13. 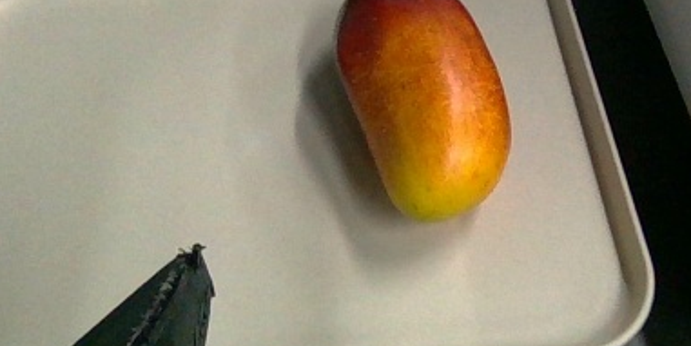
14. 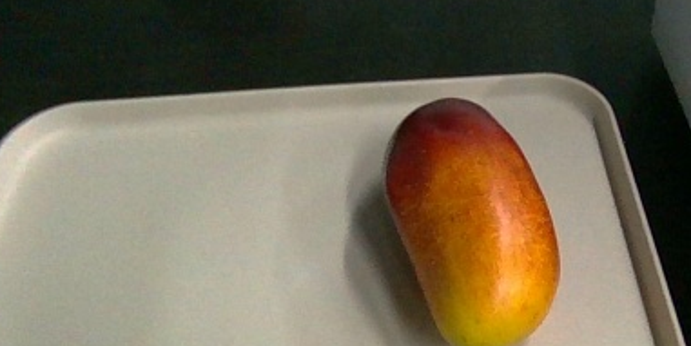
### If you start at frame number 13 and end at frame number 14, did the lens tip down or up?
Up.

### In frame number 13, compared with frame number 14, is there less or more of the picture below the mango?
More.

